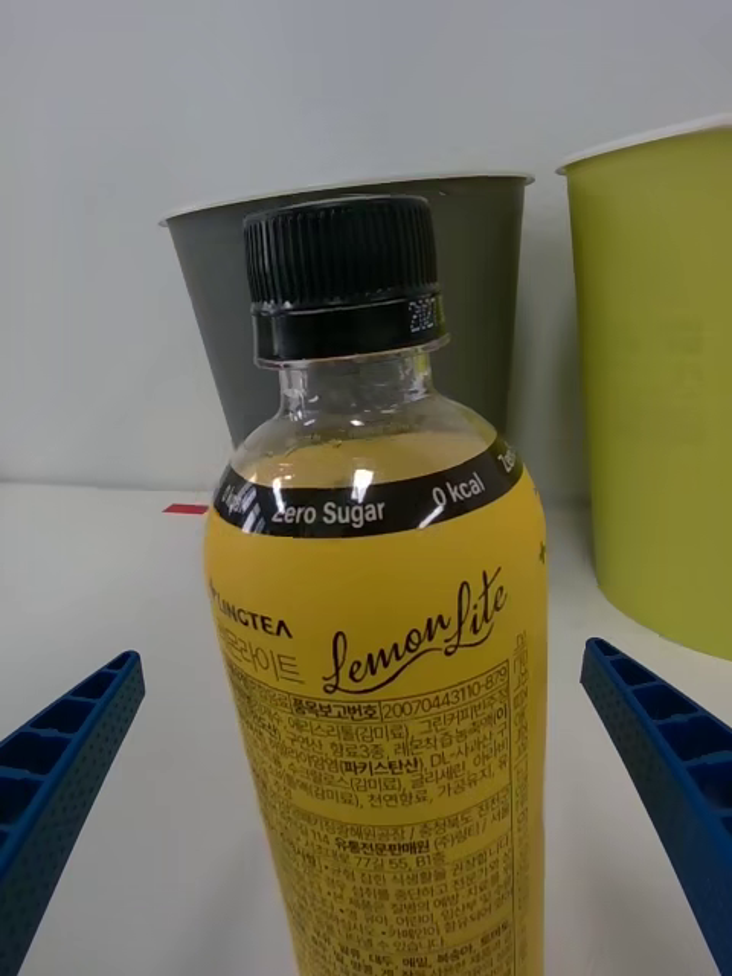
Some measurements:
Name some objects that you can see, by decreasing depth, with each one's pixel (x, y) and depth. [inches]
- dark gray bucket: [478, 218], 10.6 in
- yellow-green bucket: [651, 214], 9.0 in
- yellow plastic bottle: [375, 554], 3.3 in

